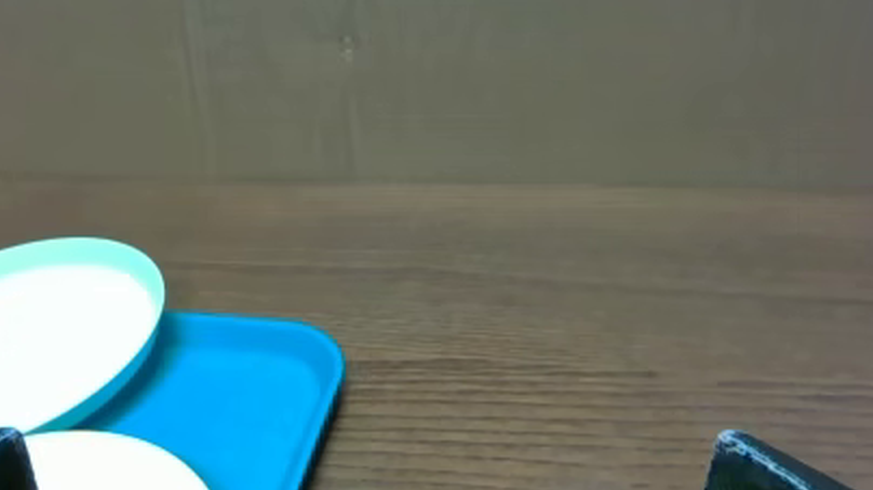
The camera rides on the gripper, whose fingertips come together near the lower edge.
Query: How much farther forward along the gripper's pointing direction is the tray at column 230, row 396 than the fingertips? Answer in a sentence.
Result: Looking down the gripper's axis, the fingertips are behind the tray at column 230, row 396 by 23.9 cm.
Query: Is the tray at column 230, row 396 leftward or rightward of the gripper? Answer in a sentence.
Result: With the gripper as reference, the tray at column 230, row 396 sits to the left.
